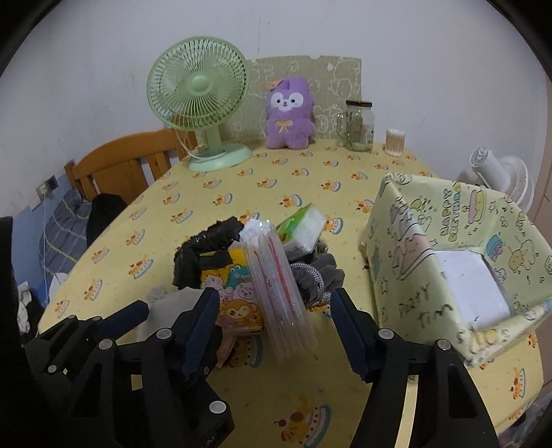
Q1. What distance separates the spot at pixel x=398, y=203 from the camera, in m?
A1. About 0.129 meters

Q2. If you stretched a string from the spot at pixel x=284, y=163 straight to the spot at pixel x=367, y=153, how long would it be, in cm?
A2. About 23.2 centimeters

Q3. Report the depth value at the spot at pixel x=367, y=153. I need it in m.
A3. About 0.491 meters

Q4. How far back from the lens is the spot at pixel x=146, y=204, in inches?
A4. About 14.9 inches

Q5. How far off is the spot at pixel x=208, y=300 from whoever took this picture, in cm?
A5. About 10.0 centimeters

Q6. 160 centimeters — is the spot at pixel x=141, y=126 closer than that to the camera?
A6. Yes

